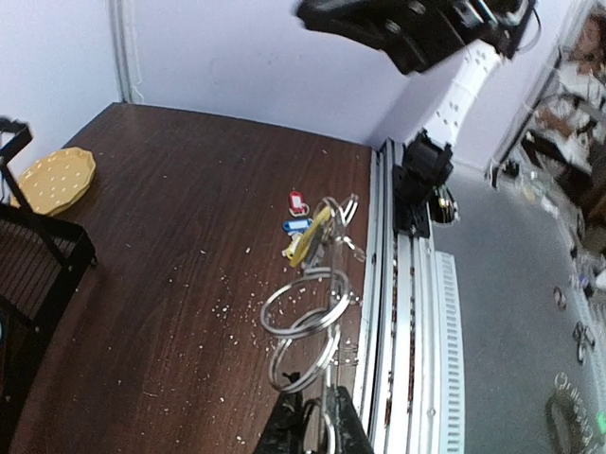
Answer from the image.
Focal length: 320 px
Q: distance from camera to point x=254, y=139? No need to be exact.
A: About 66 cm.
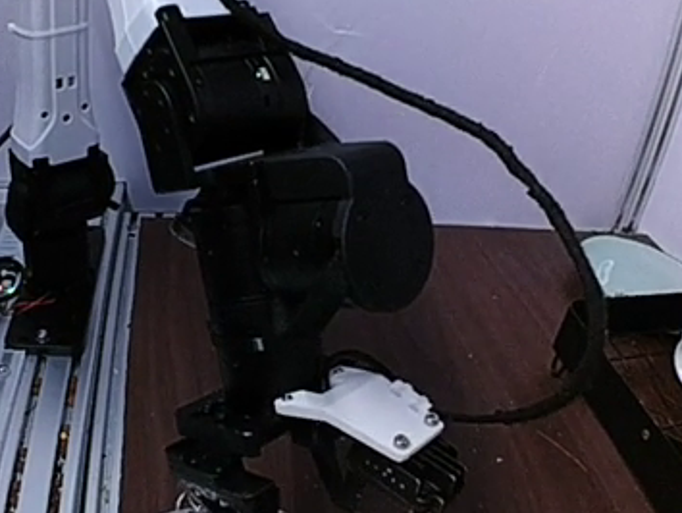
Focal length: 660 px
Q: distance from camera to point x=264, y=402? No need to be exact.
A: About 32 cm.
